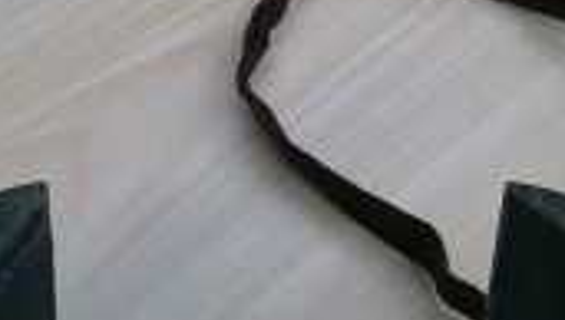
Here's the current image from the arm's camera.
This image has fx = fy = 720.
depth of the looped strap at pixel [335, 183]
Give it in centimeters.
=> Around 16.9 centimeters
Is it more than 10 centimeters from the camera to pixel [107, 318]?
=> Yep
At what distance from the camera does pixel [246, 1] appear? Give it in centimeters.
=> Around 20.7 centimeters
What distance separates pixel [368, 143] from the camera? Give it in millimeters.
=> Around 182 millimeters
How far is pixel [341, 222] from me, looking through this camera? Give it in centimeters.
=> Around 16.9 centimeters
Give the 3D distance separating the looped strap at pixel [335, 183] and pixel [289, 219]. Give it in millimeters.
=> Around 14 millimeters
